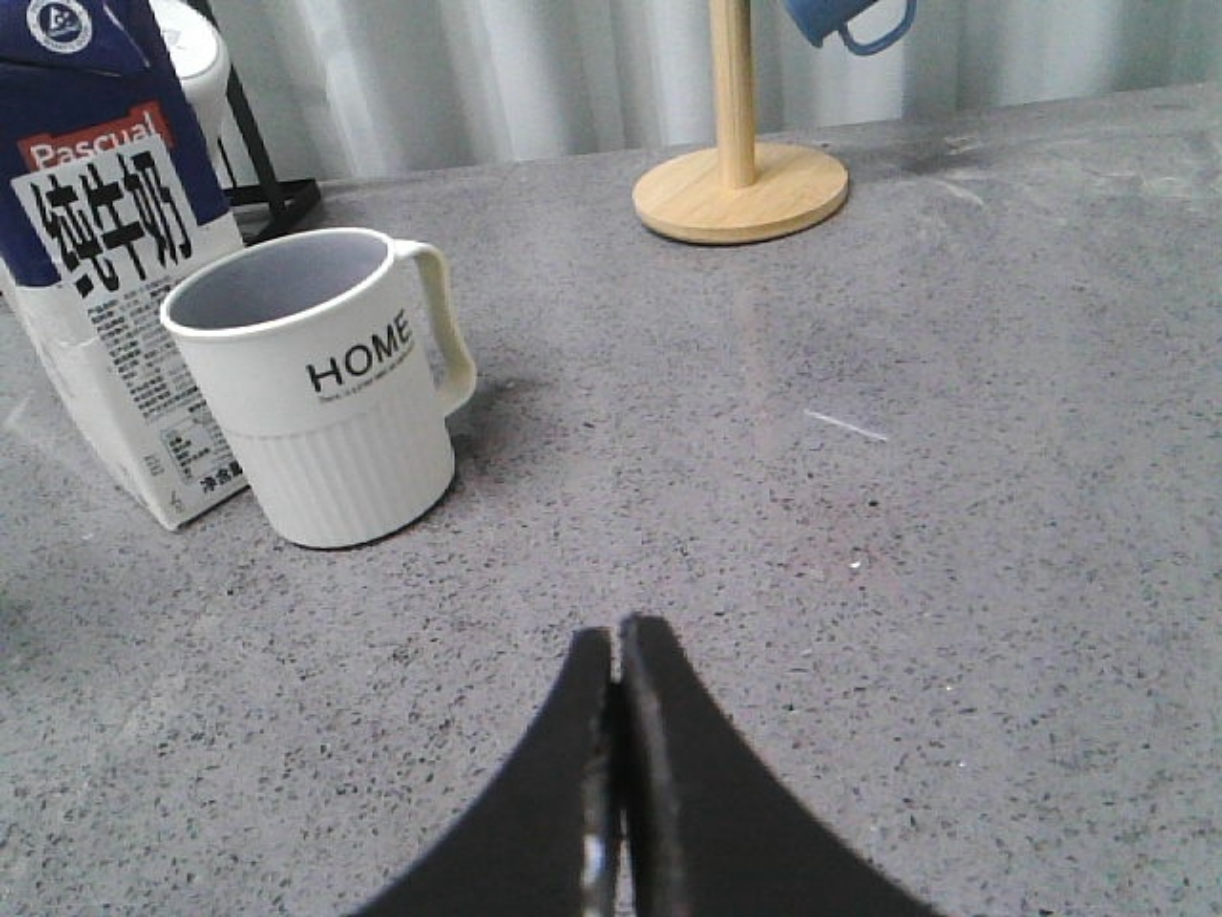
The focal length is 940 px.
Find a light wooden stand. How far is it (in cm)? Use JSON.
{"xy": [736, 191], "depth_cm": 55.4}
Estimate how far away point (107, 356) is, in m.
0.341
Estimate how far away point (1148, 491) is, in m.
0.313
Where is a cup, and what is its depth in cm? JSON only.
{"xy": [302, 354], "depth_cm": 30.7}
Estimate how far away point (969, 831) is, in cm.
22.8
